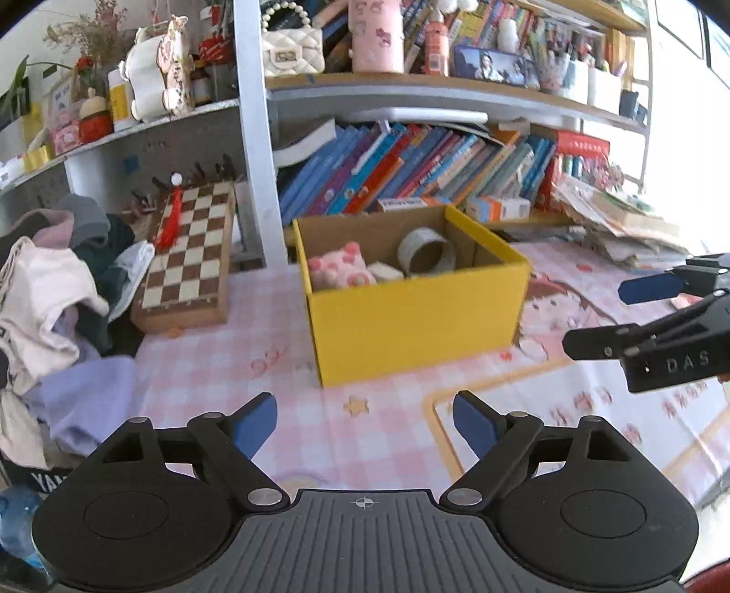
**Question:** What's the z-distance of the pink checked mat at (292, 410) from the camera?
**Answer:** Looks like 0.332 metres.

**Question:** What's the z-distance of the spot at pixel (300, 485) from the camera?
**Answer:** Looks like 0.263 metres.

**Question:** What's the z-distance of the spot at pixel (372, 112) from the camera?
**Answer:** Looks like 0.481 metres.

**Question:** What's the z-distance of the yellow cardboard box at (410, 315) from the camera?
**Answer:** Looks like 0.327 metres.

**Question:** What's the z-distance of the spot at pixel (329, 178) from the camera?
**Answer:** Looks like 0.615 metres.

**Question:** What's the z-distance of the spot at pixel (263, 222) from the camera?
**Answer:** Looks like 0.549 metres.

